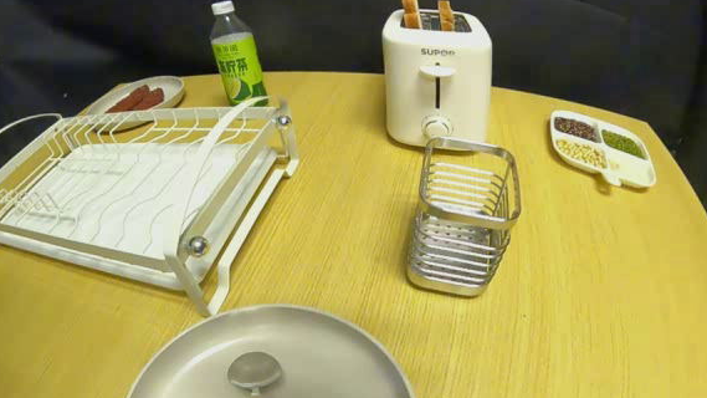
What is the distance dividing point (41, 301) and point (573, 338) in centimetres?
49.0

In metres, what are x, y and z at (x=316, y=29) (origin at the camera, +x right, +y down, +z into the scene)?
(-0.052, -0.377, 0.722)

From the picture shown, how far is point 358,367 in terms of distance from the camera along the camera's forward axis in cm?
24.6

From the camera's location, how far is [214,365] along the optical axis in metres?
0.245

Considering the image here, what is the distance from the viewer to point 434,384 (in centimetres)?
24.6

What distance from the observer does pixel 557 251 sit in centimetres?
34.6

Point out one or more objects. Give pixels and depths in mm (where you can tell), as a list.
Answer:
- bottle [237, 55]: 506 mm
- table [575, 366]: 250 mm
- dish rack [128, 192]: 431 mm
- basket [464, 217]: 257 mm
- divided dish [603, 148]
- small tray [138, 98]: 645 mm

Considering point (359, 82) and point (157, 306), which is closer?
point (157, 306)

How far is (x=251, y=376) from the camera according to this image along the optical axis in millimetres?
233

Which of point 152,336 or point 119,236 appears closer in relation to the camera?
point 152,336

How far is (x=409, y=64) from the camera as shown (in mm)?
417

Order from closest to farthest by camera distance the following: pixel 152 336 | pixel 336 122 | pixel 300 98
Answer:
1. pixel 152 336
2. pixel 336 122
3. pixel 300 98

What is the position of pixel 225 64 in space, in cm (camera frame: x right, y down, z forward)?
(-16.2, -21.9, 51.4)

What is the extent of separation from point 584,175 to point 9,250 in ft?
2.362

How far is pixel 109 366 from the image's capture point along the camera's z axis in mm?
256

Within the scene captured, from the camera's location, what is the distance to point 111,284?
32.7 centimetres

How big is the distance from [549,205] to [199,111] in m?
0.405

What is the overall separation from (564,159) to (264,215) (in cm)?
36.8
